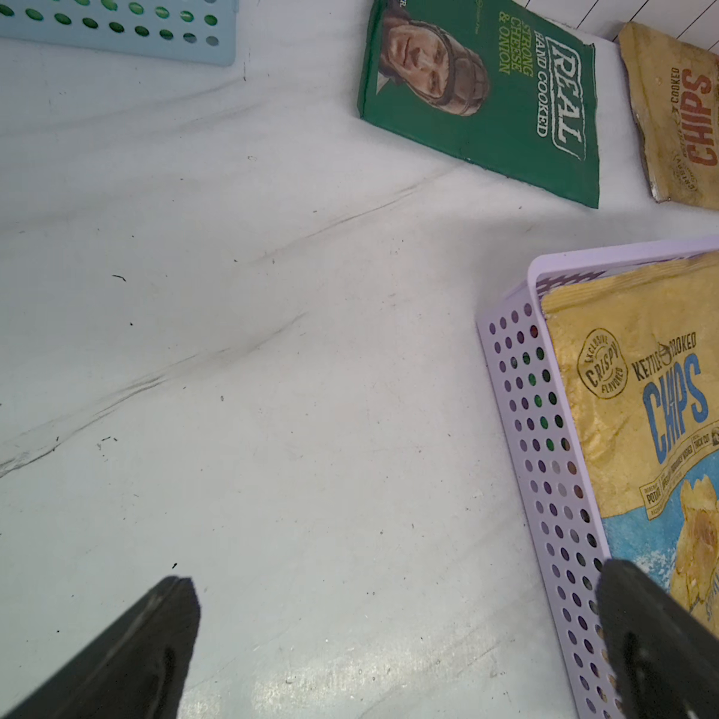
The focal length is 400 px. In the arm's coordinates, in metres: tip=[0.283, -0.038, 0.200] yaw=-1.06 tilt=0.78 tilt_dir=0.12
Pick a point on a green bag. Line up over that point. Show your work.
Green bag: at (476, 76)
Spot straight below the gripper: (270, 509)
Gap right in the picture: about 0.167 m
Gap up in the picture: about 0.359 m
Picture right, in the arm's axes = (cos(yaw), sin(yaw)) = (cos(-1.06), sin(-1.06)) = (0.489, -0.872)
Picture up, in the arm's axes = (-sin(yaw), cos(yaw)) = (0.872, 0.489)
Move = gap right * picture right + gap up * picture up = 0.167 * (0.489, -0.872) + 0.359 * (0.872, 0.489) = (0.395, 0.030) m
Goal = tip + move = (0.283, -0.038) + (0.395, 0.030) = (0.678, -0.008) m
Distance to move = sqrt(0.395^2 + 0.030^2) = 0.396 m
Lined up before moving (within 0.02 m)? 0.396 >= 0.02, so no
